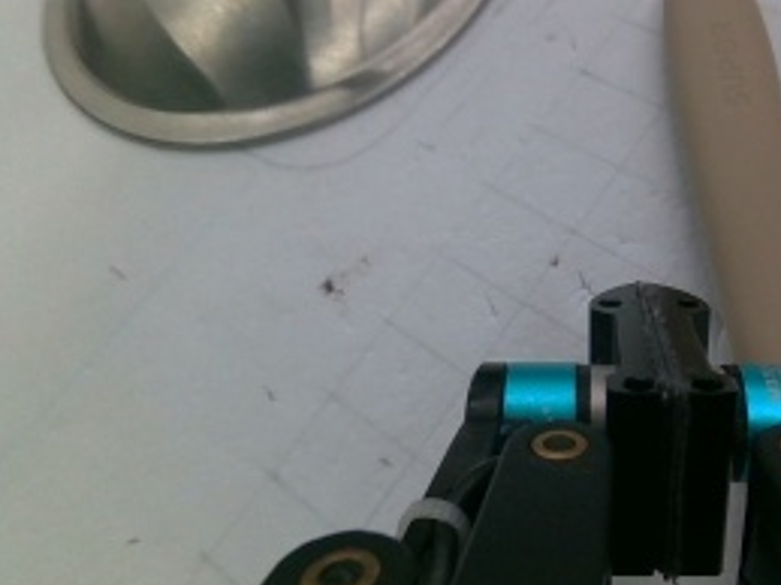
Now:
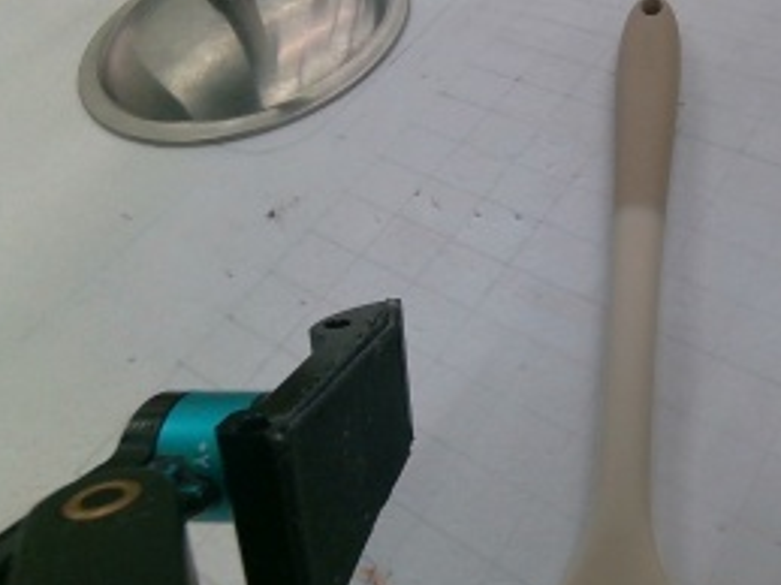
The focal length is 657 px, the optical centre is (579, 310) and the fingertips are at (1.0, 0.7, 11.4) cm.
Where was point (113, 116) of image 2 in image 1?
[92, 94]
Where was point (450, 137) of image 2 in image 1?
[601, 155]
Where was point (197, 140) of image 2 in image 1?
[214, 142]
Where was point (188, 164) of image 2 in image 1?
[203, 184]
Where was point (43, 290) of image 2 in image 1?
[7, 399]
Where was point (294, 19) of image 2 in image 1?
out of view
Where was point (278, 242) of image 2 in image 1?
[342, 340]
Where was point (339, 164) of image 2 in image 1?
[429, 198]
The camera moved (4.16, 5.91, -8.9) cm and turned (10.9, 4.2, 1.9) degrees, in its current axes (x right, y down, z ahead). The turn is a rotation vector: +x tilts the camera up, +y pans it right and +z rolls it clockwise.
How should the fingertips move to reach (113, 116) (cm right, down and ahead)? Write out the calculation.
Same point in image 1: (92, 94)
Lens distortion: small
With the camera's turn undone = (92, 94) rotated by (-10.9, -4.2, -1.9) degrees = (31, 234)
Shift in y = 234 − 116 = 118 px
Pixels from centre = 234 − 310 = -76 px
Depth = (focal length × move down − pixels from centre × move ahead) ÷ shift = (657 × 5.91 − (-76) × (-8.9)) ÷ 118 = (3882.87 − 676.4) ÷ 118 = 3206.47 ÷ 118 = 27.2 cm
Right of the camera ≈ -19.6 cm
Down from the camera ≈ -8.1 cm
From the fingertips = (right, down, depth) − fingertips = (-19.6, -8.1, 27.2) − (1.0, 0.7, 11.4) = (-20.6, -8.8, 15.8) cm
Between the fingers? no
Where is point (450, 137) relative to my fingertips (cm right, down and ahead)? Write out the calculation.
Same point in image 1: (601, 155)
Lens distortion: small
With the camera's turn undone = (601, 155) rotated by (-10.9, -4.2, -1.9) degrees = (550, 283)
Shift in y = 283 − 137 = 146 px
Pixels from centre = 283 − 310 = -27 px
Depth = (focal length × move down − pixels from centre × move ahead) ÷ shift = (657 × 5.91 − (-27) × (-8.9)) ÷ 146 = (3882.87 − 240.3) ÷ 146 = 3642.57 ÷ 146 = 24.9 cm
Right of the camera = (x − centre x) × depth ÷ focal length = (450 − 579) × 24.9 ÷ 657 = -4.9 cm
Down from the camera = (y − centre y) × depth ÷ focal length = (137 − 310) × 24.9 ÷ 657 = -6.6 cm
From the fingertips = (right, down, depth) − fingertips = (-4.9, -6.6, 24.9) − (1.0, 0.7, 11.4) = (-5.9, -7.3, 13.5) cm
Between the fingers? no
